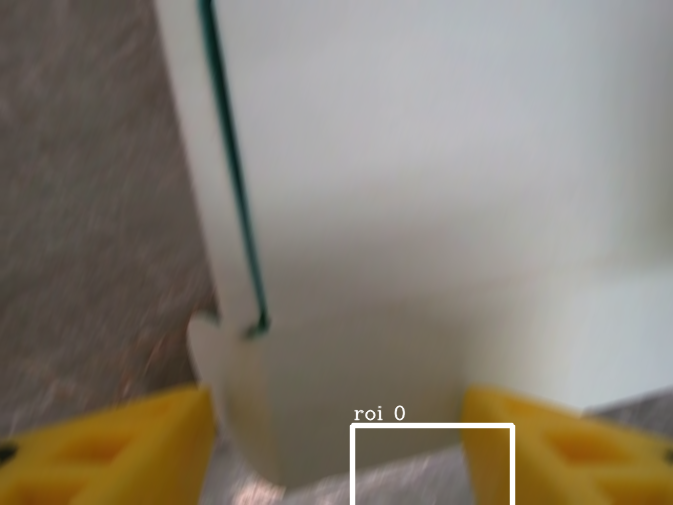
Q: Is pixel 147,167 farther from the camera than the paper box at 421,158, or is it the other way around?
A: pixel 147,167
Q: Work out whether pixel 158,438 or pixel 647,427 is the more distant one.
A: pixel 647,427
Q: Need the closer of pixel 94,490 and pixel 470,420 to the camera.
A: pixel 94,490
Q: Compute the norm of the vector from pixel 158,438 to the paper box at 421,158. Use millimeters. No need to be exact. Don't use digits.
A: seventy millimetres
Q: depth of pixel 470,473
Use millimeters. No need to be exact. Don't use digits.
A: eighty-nine millimetres
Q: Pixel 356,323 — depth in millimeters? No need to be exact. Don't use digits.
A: eighty-five millimetres
